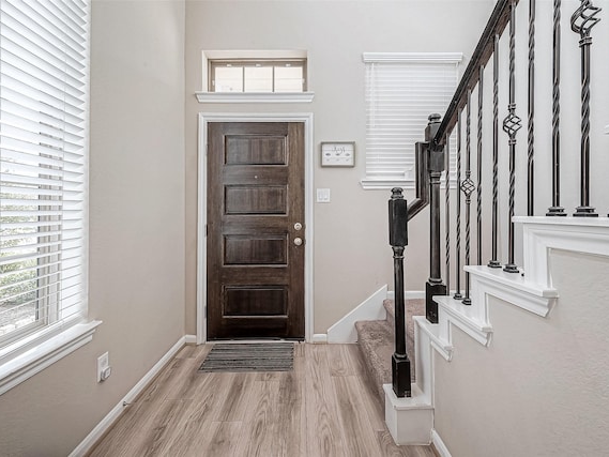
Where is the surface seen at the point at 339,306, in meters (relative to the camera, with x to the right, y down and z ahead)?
(0.31, 0.67, 2.97)

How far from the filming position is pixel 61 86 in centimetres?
150

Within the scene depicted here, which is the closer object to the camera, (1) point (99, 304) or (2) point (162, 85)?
(1) point (99, 304)

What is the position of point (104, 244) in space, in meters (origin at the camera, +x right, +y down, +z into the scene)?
(-1.00, 0.08, 1.76)

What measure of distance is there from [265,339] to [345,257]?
0.99 meters

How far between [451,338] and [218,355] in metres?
1.90

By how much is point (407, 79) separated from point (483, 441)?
272cm

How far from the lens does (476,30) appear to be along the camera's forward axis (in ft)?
9.74

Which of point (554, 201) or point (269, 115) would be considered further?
point (269, 115)

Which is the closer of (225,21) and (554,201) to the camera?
(554,201)

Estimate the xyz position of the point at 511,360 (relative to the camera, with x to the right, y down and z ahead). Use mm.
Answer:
(626, 398, 1025)

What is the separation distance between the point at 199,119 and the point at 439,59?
2.13 m

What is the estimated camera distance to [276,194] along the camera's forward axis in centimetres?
300

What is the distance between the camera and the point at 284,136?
2.99m

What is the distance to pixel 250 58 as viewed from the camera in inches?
122

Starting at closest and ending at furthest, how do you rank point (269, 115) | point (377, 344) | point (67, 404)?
point (67, 404), point (377, 344), point (269, 115)

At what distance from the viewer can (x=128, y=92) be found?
2.02 m

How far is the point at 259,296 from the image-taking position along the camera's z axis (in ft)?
9.88

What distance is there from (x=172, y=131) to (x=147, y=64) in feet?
1.85

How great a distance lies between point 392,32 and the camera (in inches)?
117

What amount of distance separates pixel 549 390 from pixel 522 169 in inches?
94.4

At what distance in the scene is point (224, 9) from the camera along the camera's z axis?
3005mm

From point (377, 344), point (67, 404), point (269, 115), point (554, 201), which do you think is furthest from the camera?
point (269, 115)
